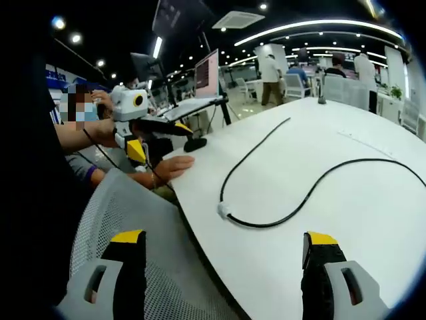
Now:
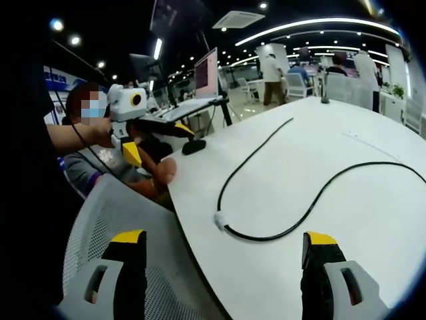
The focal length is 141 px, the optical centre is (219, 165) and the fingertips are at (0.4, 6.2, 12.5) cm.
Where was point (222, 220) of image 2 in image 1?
[225, 210]
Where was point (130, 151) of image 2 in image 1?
[135, 148]
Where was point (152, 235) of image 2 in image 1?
[154, 230]
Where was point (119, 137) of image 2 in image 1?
[123, 135]
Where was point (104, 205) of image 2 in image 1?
[112, 198]
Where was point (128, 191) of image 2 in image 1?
[134, 186]
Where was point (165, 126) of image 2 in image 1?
[166, 125]
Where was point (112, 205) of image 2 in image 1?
[119, 198]
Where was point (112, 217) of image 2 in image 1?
[120, 209]
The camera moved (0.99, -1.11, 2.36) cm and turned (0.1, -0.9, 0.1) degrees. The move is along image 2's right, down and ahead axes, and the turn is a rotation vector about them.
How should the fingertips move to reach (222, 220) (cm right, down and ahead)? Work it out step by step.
Match in image 1: (225, 210)
Lens distortion: too large to triangulate
Depth ≈ 24.3 cm
Right of the camera ≈ 0.6 cm
Down from the camera ≈ 10.0 cm
Offset = (right, down, depth) − fingertips = (0.6, 10.0, 24.3) − (0.4, 6.2, 12.5) = (0.2, 3.8, 11.8) cm
Is that point where the fingertips would close? no
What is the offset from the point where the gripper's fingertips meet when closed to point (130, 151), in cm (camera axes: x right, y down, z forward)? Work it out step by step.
Match in image 1: (135, 148)
Lens distortion: too large to triangulate
Depth ≈ 18.2 cm
Right of the camera ≈ -13.5 cm
Down from the camera ≈ -2.2 cm
Offset = (right, down, depth) − fingertips = (-13.5, -2.2, 18.2) − (0.4, 6.2, 12.5) = (-13.9, -8.4, 5.7) cm
Is that point where the fingertips would close? no
